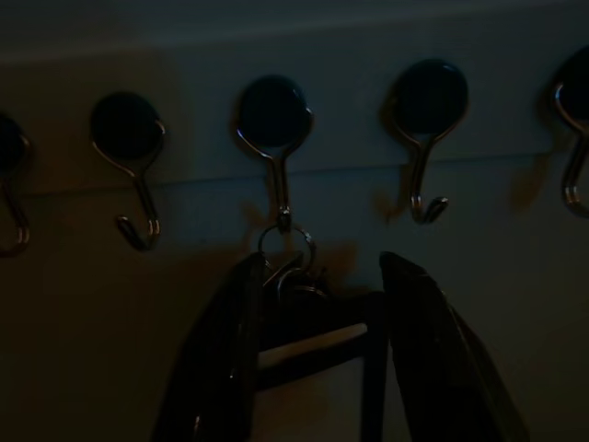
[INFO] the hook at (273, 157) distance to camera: 11 centimetres
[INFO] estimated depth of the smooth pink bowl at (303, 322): no smooth pink bowl visible
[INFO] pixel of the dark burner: no dark burner in view
